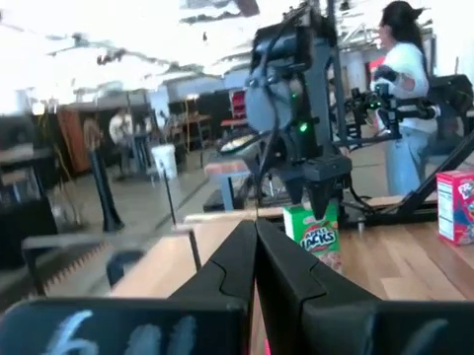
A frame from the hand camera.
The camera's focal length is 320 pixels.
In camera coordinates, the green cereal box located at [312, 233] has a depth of 18.8 inches.
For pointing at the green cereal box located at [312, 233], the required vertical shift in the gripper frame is down.
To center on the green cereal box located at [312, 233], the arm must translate right.
